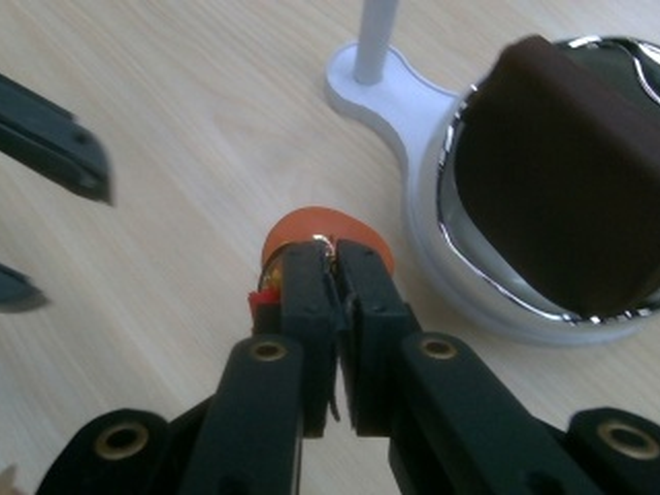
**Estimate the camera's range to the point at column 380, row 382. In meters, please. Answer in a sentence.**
I'd estimate 0.078 metres.

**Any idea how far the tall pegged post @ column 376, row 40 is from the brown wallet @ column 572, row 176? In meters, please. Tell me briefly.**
Estimated: 0.153 metres.

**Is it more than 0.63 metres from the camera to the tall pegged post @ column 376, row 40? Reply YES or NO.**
NO

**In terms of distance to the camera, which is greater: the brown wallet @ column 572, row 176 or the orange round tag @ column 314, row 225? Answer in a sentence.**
The brown wallet is deeper.

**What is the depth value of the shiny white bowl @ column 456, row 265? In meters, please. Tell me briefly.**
0.221 metres, roughly.

